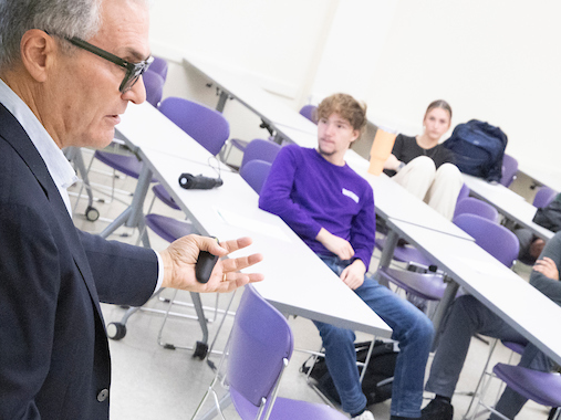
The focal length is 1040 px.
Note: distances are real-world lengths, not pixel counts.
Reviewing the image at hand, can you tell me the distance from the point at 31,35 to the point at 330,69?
732cm

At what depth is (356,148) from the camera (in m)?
8.44

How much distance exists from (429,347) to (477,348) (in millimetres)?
1749

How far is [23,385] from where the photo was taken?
42.7 inches

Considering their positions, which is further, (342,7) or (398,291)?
(342,7)

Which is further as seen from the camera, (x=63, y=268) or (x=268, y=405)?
(x=268, y=405)

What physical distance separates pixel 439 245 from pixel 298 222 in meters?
0.78

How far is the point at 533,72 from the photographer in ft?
29.5

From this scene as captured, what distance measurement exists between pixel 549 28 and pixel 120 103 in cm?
820

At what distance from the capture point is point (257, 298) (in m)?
2.91

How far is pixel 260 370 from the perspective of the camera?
2836mm

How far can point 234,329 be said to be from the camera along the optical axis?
3.10 meters

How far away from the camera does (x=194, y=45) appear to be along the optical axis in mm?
8306

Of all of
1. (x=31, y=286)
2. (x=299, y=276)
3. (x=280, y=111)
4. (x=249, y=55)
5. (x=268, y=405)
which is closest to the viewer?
(x=31, y=286)

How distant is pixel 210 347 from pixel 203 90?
4.38 metres

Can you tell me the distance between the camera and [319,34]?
853cm

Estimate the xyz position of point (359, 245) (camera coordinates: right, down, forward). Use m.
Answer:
(0.34, 0.15, 4.41)

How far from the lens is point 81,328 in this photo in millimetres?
1165

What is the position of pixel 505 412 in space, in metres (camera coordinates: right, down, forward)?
(0.99, 0.89, 4.45)

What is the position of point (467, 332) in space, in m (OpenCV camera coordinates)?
(0.82, 0.54, 4.48)

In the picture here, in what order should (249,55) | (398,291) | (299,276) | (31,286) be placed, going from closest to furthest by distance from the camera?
1. (31,286)
2. (299,276)
3. (398,291)
4. (249,55)

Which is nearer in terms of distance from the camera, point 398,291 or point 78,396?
point 78,396

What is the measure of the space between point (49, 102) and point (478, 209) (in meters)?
4.77
